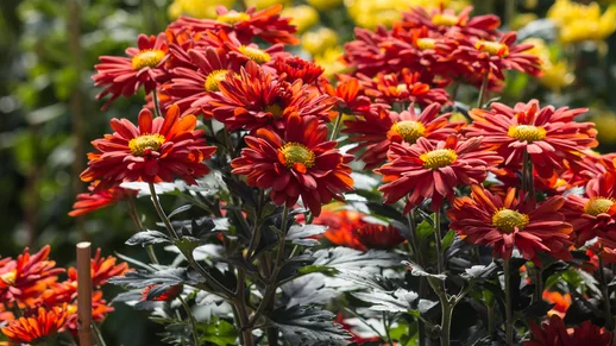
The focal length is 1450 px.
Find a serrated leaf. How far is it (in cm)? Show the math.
Position in the image: (308, 325)
Edge pixels: (270, 318), (350, 334)
Span in pixels = sqrt((350 - 270)^2 + (334 - 318)^2) = 82 px
Physical span ≈ 4.7 cm
Depth = focal length * physical span / span in pixels = 1450 * 4.7 / 82 = 83.1 cm
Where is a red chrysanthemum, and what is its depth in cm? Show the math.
Position in the image: (150, 151)
Edge pixels: (89, 162), (215, 148)
Span in pixels = sqrt((215 - 89)^2 + (162 - 148)^2) = 127 px
Physical span ≈ 7.0 cm
Depth = focal length * physical span / span in pixels = 1450 * 7.0 / 127 = 79.9 cm
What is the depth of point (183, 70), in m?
0.849
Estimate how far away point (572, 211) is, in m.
0.833
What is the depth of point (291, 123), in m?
0.806
